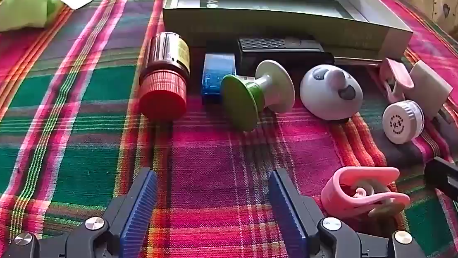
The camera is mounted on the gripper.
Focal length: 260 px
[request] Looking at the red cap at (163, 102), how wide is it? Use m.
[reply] 0.025
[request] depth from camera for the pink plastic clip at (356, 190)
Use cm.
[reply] 10.5
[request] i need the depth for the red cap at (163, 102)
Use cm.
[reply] 13.9
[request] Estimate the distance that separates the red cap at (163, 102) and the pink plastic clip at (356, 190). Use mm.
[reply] 112
